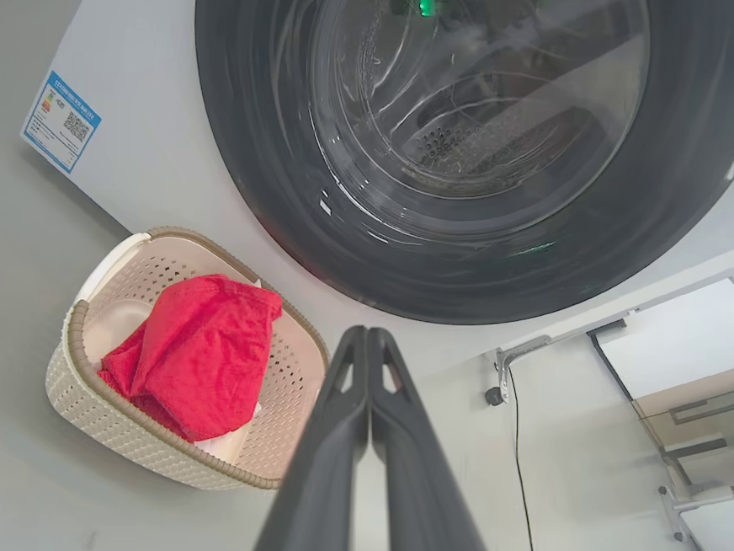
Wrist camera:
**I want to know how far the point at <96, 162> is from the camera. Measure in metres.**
0.492 m

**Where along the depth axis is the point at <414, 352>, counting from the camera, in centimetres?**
56.5 cm

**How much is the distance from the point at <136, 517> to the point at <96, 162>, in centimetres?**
41.5 cm

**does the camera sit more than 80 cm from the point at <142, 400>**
Nope

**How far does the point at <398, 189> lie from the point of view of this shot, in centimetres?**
46.7 cm

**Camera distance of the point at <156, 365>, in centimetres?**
42.5 cm

